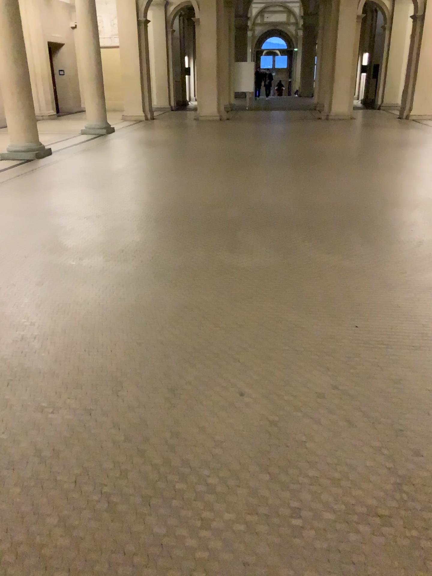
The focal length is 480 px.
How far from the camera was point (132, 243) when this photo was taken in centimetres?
446

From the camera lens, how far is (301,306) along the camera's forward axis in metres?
3.23

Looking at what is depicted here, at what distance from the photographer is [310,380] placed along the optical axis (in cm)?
246

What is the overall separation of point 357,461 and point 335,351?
2.80 ft

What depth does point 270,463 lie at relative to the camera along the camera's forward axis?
193 centimetres

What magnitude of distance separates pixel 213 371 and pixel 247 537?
101 centimetres

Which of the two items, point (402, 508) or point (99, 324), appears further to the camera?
point (99, 324)

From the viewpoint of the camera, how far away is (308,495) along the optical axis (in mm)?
1780

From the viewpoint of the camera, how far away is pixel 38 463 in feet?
6.39

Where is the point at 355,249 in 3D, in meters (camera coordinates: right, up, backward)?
(1.24, 0.28, -4.23)

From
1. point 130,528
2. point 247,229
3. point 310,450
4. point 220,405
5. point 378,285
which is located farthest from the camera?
point 247,229

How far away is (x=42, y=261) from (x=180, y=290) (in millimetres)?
1393

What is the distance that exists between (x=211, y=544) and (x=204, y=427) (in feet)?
1.91

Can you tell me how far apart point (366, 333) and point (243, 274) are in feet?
3.83

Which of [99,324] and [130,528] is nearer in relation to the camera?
[130,528]

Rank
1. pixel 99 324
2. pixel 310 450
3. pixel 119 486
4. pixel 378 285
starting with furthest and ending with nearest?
pixel 378 285 > pixel 99 324 > pixel 310 450 > pixel 119 486

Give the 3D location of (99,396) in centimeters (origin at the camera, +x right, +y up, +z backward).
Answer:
(-57, -56, -236)

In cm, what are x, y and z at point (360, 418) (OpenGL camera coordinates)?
(66, -62, -217)

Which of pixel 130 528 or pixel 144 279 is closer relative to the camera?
pixel 130 528

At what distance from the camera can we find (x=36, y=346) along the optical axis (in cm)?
280

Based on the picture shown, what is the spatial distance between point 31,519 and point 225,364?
1214mm

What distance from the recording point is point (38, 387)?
2.43 m

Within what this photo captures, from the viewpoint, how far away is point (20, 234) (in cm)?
479
